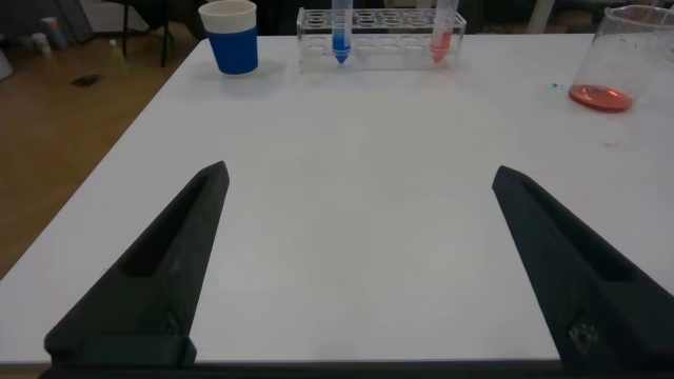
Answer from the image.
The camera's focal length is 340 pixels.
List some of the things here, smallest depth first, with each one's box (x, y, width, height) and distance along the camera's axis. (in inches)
1. clear beaker: [569, 5, 105, 108], 14.5 in
2. blue and white cup: [198, 0, 60, 76], 17.5 in
3. plastic test tube: [332, 0, 21, 64], 18.7 in
4. plastic test tube: [431, 0, 28, 63], 19.1 in
5. clear test tube rack: [297, 8, 170, 65], 20.1 in
6. white bottle: [32, 33, 20, 24], 96.6 in

